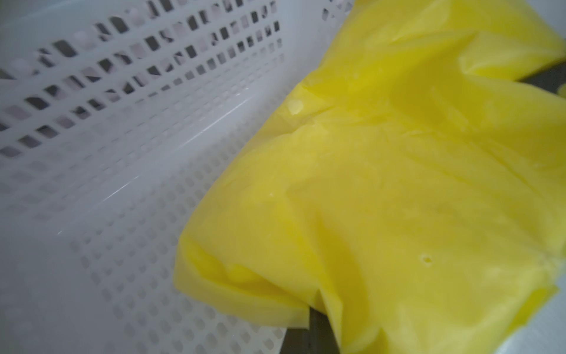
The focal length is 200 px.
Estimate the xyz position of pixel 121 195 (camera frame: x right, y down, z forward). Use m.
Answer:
(-0.157, 0.013, 0.184)

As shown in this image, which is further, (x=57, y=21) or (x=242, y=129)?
(x=242, y=129)

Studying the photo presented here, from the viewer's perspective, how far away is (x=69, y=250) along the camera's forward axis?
16.8 cm

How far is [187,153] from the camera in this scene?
20.2 cm

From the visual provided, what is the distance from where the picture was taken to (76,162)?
0.165 metres

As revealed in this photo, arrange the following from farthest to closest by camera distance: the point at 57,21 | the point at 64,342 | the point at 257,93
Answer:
the point at 257,93 → the point at 64,342 → the point at 57,21

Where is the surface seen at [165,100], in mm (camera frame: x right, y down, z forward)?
(-113, -69, 181)

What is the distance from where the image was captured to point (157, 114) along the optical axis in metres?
0.184

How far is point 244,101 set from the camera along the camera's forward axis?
23.0cm

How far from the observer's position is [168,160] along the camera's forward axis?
19.9 centimetres

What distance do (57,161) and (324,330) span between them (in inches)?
8.79

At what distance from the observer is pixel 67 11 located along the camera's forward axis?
10.9 cm

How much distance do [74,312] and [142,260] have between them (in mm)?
55

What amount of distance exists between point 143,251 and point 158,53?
151 mm

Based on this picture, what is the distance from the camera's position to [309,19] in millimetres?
222

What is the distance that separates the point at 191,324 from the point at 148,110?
0.174m

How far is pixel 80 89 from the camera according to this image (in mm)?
133

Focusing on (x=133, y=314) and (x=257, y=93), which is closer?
(x=133, y=314)

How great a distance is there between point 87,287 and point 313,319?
19.8 cm

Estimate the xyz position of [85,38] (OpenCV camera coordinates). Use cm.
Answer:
(-12.3, -8.1, 12.0)

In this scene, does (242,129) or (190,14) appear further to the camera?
(242,129)

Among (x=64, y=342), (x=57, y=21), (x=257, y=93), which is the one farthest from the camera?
(x=257, y=93)

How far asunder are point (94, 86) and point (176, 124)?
0.066m
